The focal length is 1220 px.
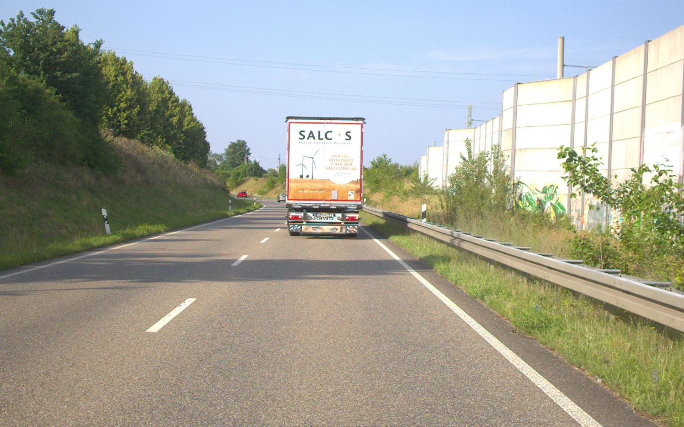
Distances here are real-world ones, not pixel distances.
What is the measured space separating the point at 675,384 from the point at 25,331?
7151 millimetres

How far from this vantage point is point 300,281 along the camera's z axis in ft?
68.1

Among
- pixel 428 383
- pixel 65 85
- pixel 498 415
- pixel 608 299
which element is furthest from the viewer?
pixel 65 85

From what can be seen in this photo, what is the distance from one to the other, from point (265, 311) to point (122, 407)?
278 inches

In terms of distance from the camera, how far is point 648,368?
10012 millimetres

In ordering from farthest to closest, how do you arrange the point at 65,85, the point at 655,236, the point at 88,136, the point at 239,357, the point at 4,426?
the point at 65,85 > the point at 88,136 > the point at 655,236 > the point at 239,357 > the point at 4,426

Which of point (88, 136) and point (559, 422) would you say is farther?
point (88, 136)

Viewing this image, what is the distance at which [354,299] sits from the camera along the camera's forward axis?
57.2ft

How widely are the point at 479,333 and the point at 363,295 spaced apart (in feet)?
16.0

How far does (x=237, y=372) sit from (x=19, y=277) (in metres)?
11.6

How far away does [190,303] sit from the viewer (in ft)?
54.1

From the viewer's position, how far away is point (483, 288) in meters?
18.2

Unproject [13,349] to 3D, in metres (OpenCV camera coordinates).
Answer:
(-3.07, 1.32, 11.51)

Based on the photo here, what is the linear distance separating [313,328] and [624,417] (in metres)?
5.83

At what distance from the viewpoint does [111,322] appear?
554 inches

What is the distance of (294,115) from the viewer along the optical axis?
39.4 m

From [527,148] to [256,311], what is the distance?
4252 cm

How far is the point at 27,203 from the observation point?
40.8m

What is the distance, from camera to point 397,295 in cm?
1817

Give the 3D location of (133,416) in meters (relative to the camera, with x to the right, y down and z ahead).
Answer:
(-1.41, 1.41, 8.33)

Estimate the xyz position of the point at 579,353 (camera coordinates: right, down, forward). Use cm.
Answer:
(211, 127, 1079)

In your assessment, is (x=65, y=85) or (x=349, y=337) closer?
(x=349, y=337)
